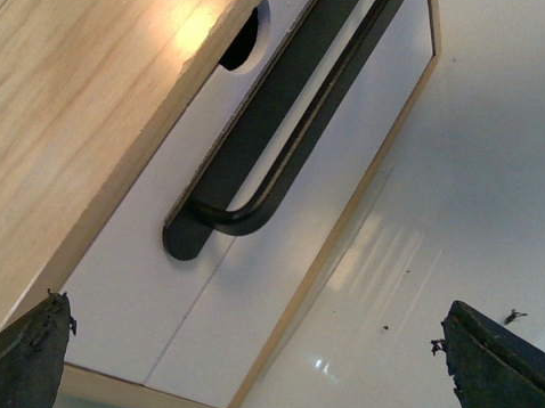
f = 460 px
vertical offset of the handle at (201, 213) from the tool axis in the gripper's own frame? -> down by 0.030 metres
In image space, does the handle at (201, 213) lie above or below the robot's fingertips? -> above
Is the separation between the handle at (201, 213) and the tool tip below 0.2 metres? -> yes
